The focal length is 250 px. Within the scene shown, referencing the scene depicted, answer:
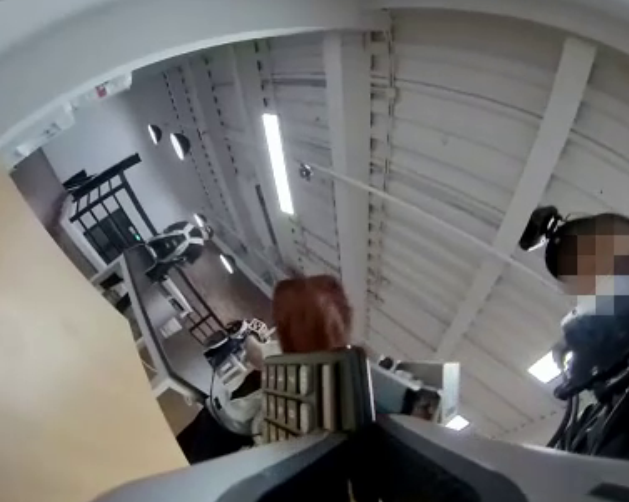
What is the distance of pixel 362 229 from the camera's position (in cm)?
298.1

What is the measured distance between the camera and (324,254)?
4.06 meters

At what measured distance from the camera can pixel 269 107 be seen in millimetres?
3304

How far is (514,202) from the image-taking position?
51.50 inches

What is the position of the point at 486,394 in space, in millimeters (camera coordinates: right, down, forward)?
(2271, 1877, 2507)

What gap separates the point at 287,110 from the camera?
10.063 feet

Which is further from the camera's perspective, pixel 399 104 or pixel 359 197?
pixel 359 197

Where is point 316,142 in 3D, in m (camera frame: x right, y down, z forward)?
(-0.004, -1.278, 2.945)

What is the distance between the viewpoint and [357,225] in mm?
2914

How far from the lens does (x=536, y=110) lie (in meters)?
1.15

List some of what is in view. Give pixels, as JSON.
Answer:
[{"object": "calculator", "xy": [319, 392]}]

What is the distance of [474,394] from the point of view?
2.69m

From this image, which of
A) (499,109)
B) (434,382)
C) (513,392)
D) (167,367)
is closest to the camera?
(434,382)

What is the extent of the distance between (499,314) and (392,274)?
136.8 centimetres

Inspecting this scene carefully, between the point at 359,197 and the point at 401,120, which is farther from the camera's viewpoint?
the point at 359,197

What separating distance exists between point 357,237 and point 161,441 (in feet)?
9.14

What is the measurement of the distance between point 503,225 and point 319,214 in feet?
8.07

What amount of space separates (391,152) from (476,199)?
887 mm
